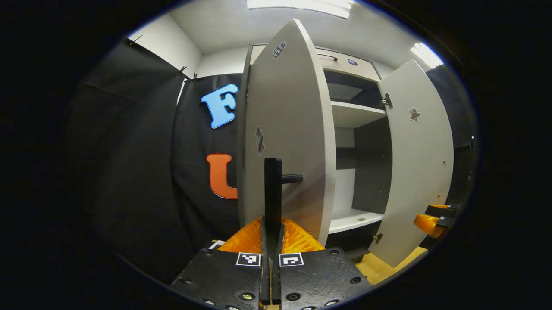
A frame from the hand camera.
Q1. Give me the range from the camera to the point at 277,153. In cm, please.
A1. 19.7 cm

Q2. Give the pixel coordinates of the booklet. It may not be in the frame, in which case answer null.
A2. null

Q3. Locate the shoe cabinet with one point. It may not be in the frame, in which case answer null.
A3. 345,69

Q4. what is distance of the point at 341,206 to the camera
In cm, please.
A4. 60.8 cm

